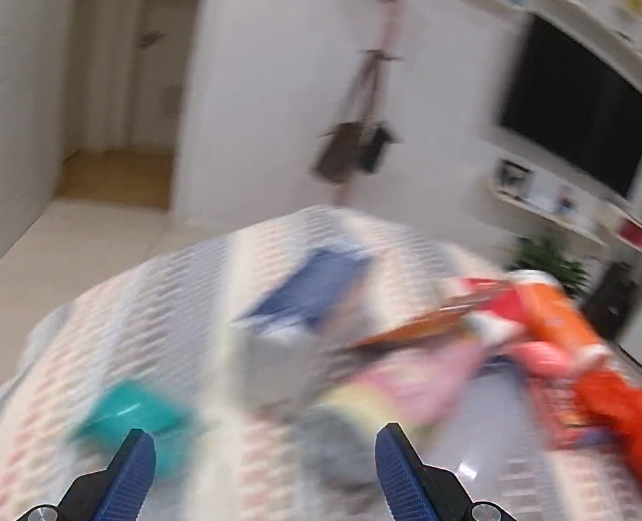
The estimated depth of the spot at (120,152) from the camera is 2.82 m.
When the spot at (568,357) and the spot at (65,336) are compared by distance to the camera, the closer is the spot at (65,336).
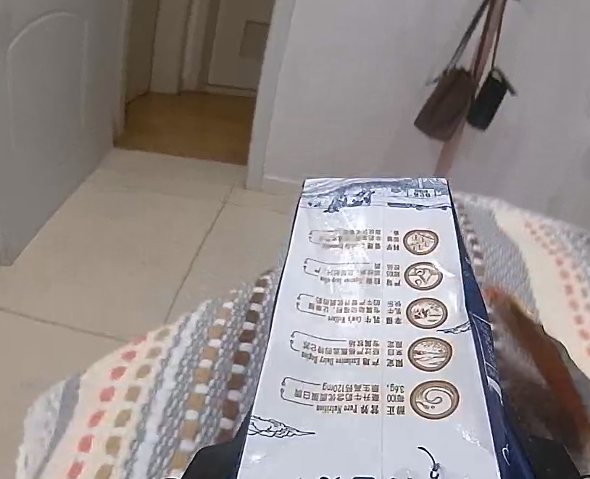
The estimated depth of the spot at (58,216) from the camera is 1.59 m.
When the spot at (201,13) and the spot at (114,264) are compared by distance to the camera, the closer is the spot at (114,264).
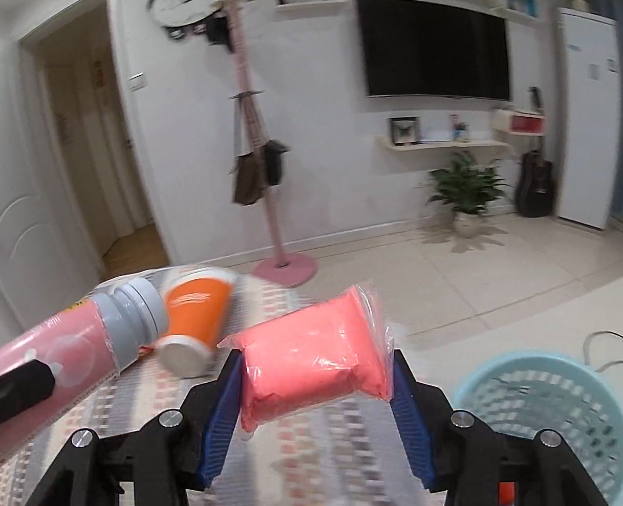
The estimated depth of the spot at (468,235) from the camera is 1.84 m.
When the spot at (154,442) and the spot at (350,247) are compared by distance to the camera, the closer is the spot at (154,442).
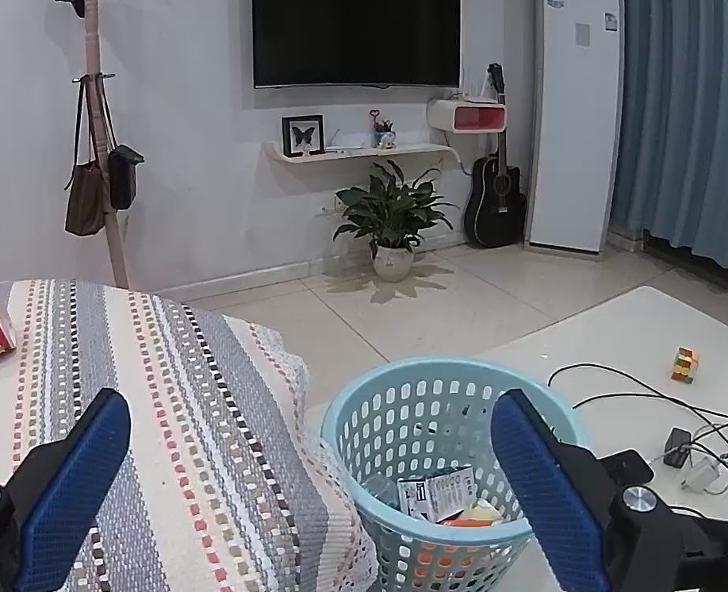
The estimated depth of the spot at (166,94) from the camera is 1.68 m.
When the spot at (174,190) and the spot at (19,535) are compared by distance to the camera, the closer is the spot at (19,535).
